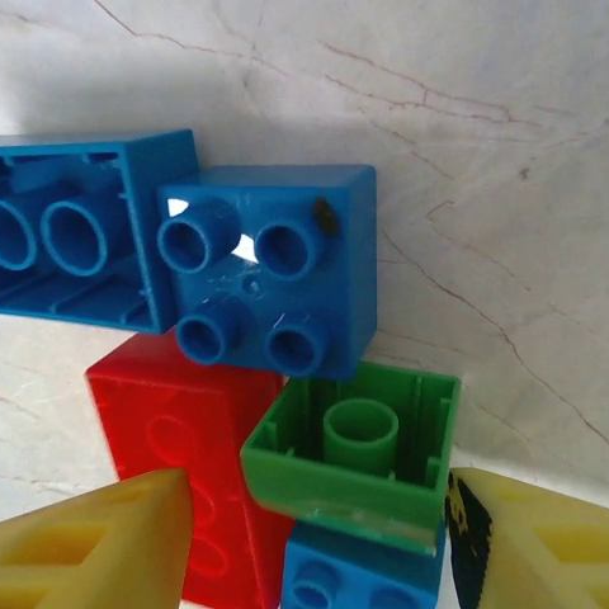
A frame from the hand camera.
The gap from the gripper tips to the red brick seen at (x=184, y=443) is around 3 centimetres.
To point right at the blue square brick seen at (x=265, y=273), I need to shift 1 centimetre to the left and 4 centimetres up.
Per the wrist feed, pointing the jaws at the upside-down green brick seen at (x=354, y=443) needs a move up.
